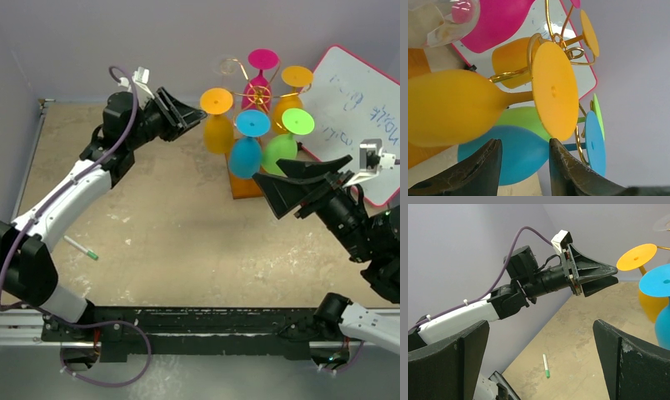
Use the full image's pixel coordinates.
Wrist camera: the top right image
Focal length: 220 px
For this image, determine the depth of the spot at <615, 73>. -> 0.717 meters
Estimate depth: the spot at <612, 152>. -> 0.753 meters
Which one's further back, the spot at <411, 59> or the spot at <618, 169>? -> the spot at <618, 169>
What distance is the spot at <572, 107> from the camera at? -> 0.176 meters
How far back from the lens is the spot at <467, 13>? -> 0.238 meters
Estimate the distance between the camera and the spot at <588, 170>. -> 0.089 meters
